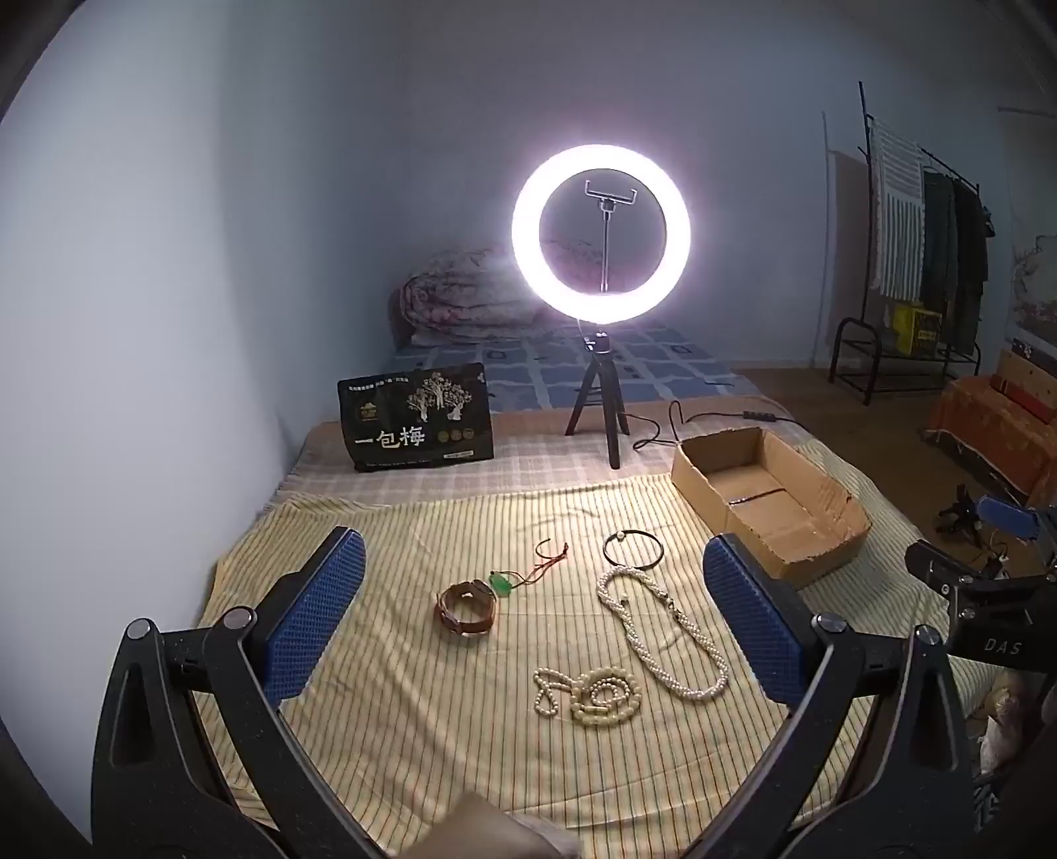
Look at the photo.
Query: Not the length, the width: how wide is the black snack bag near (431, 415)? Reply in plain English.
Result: It measures about 0.149 meters.
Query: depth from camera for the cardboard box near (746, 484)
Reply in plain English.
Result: The depth is 0.527 meters.
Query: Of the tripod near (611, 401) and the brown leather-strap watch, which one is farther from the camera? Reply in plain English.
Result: The tripod, I'd say.
